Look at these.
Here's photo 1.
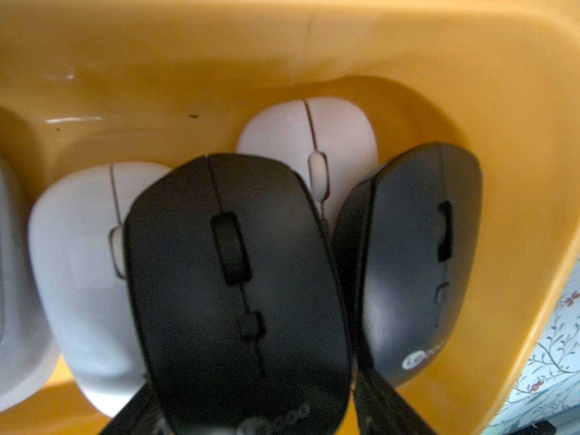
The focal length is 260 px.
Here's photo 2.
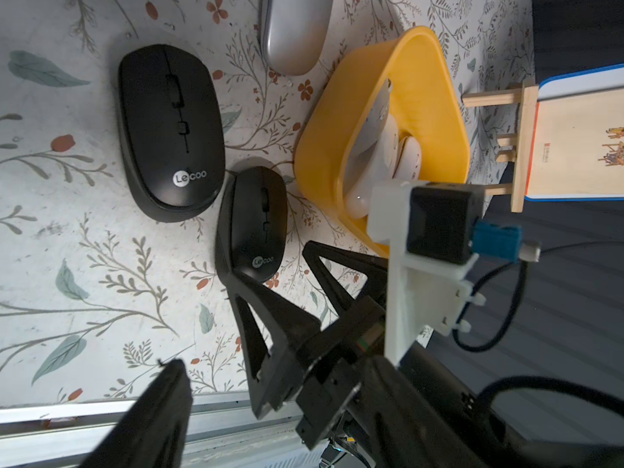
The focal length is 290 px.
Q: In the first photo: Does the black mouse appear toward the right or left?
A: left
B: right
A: B
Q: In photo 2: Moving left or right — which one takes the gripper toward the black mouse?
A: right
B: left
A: B
